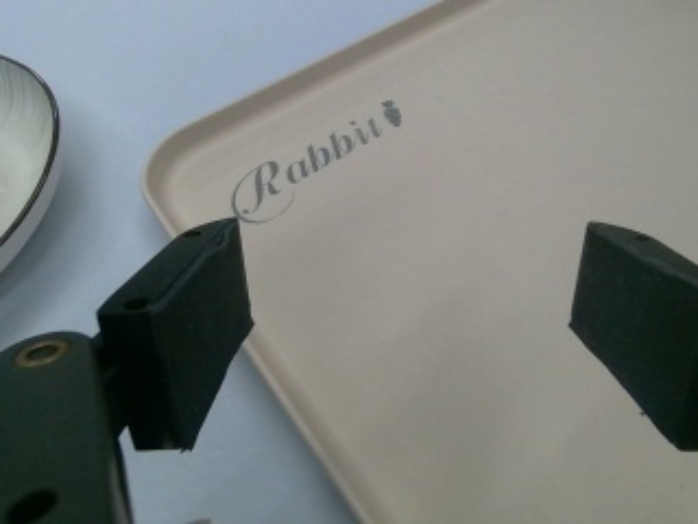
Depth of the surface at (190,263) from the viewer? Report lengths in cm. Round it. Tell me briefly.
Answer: The camera is separated from the surface at (190,263) by 9 centimeters.
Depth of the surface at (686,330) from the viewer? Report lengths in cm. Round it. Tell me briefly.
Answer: The camera is separated from the surface at (686,330) by 7 centimeters.
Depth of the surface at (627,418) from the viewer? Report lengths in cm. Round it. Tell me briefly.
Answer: The camera is separated from the surface at (627,418) by 16 centimeters.
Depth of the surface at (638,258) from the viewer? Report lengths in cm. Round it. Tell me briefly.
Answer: The camera is separated from the surface at (638,258) by 9 centimeters.
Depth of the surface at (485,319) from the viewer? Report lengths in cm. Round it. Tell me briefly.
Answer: The camera is separated from the surface at (485,319) by 18 centimeters.
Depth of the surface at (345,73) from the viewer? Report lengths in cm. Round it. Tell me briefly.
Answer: The camera is separated from the surface at (345,73) by 26 centimeters.
